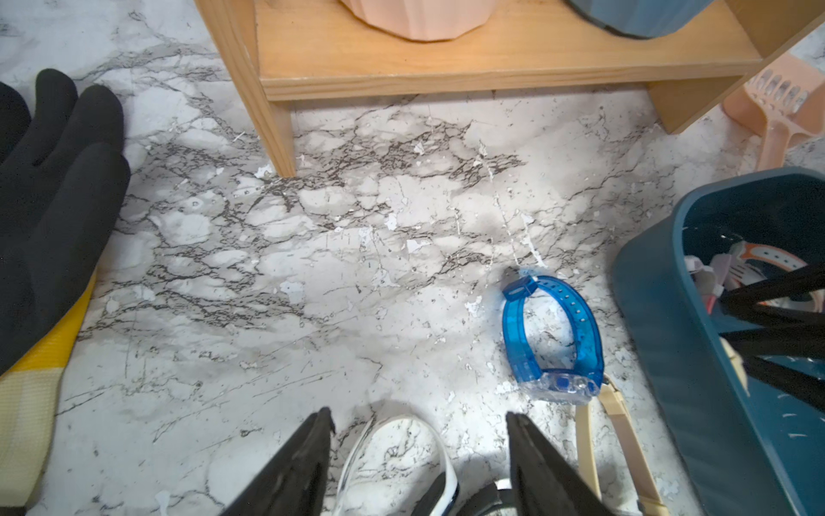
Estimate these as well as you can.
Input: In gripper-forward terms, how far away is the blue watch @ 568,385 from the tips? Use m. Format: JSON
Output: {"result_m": 0.054}
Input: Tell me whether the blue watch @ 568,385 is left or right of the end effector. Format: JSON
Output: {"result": "right"}
